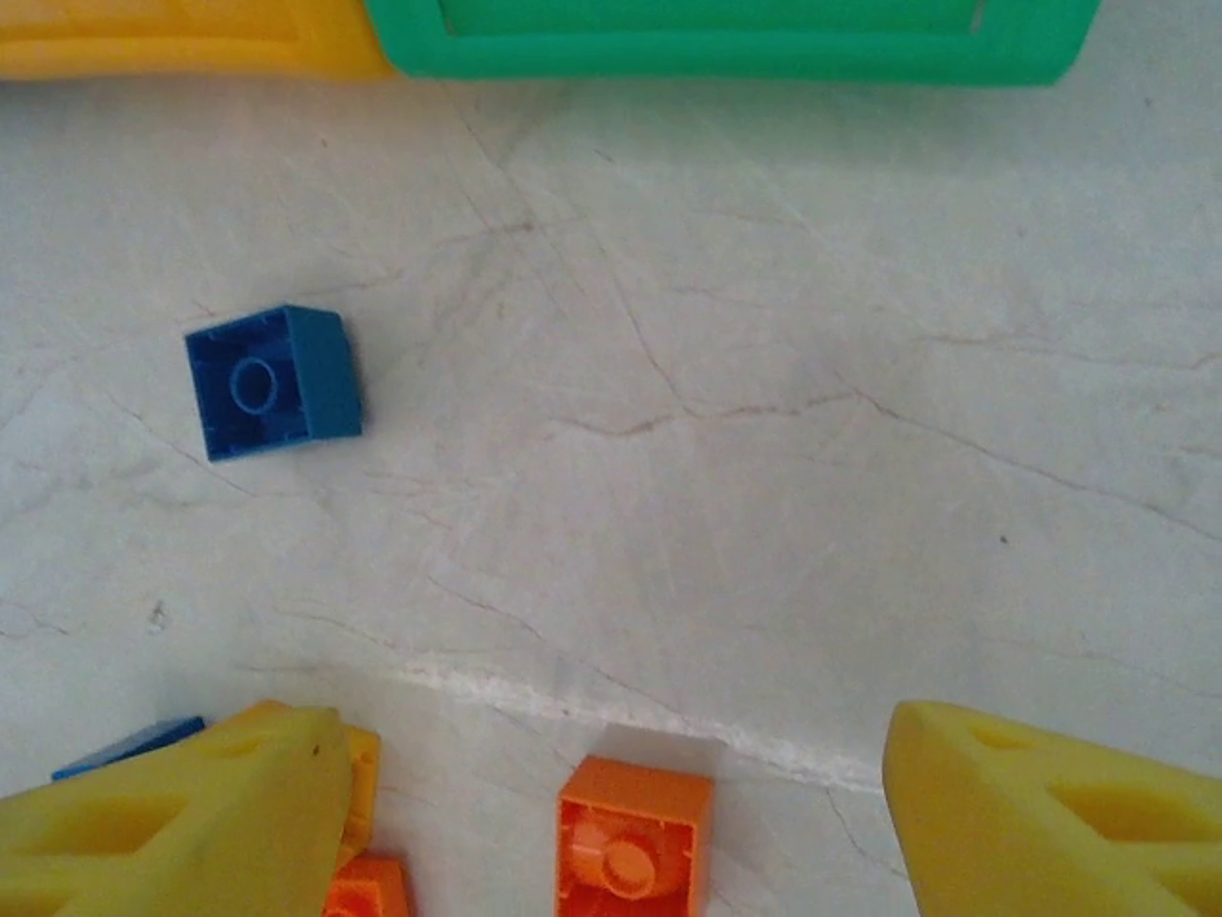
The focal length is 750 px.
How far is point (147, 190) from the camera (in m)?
0.208
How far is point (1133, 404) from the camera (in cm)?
14.0
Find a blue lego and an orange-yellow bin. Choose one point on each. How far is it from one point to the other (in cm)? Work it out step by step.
Blue lego: pixel (273, 371), depth ≈ 17.2 cm
Orange-yellow bin: pixel (52, 39), depth ≈ 16.5 cm
Difference across the image ≈ 8.6 cm
Depth difference = 17.2 - 16.5 = 0.7 cm
Distance = √(difference across the image² + depth difference²) = √(8.6² + 0.7²) = 8.6 cm
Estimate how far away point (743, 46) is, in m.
0.124
